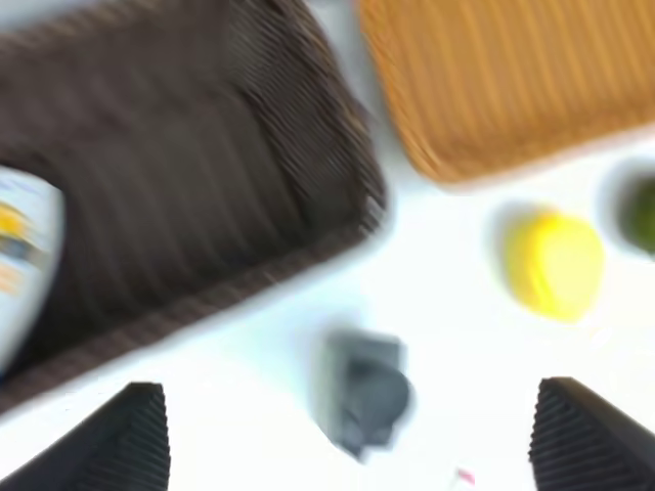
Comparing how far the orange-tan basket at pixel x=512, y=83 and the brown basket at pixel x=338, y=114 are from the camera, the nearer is the brown basket.
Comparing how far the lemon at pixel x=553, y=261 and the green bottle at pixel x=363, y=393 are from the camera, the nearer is the green bottle.
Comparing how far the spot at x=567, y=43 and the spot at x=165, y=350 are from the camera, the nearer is the spot at x=165, y=350.
